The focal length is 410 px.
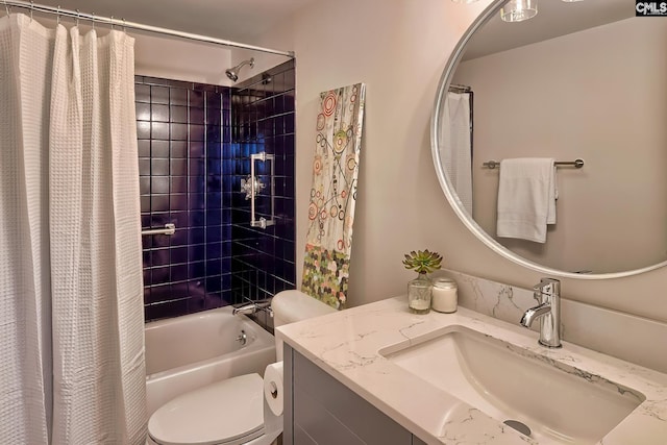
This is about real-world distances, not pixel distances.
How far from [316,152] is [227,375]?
3.97 ft

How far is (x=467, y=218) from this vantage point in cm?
131

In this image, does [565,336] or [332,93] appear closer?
[565,336]

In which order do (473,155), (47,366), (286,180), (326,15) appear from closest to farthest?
(473,155) → (47,366) → (326,15) → (286,180)

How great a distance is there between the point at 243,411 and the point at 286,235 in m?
0.97

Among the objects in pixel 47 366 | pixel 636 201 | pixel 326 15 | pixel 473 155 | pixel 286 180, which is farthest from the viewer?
pixel 286 180

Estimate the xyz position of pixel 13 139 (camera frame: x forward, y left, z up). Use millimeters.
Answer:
(1513, 1192, 310)

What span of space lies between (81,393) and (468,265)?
158 centimetres

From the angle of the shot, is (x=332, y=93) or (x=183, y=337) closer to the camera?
(x=332, y=93)

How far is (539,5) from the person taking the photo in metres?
1.12

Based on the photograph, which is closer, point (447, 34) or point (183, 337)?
point (447, 34)

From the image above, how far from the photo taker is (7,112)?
1520 millimetres

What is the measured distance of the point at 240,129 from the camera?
280 centimetres

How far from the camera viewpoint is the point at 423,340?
3.68ft

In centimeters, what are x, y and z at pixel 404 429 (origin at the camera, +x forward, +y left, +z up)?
(76, -13, -39)

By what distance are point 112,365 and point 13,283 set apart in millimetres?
494

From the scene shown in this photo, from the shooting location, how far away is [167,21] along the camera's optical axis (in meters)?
2.43

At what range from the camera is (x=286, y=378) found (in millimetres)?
1141

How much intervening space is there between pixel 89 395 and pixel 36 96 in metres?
1.19

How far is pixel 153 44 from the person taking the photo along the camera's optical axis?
2.58 metres

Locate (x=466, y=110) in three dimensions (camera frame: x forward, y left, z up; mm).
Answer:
(1320, -431, 362)

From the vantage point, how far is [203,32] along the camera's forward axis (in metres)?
2.61

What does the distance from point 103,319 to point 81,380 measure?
0.25 m
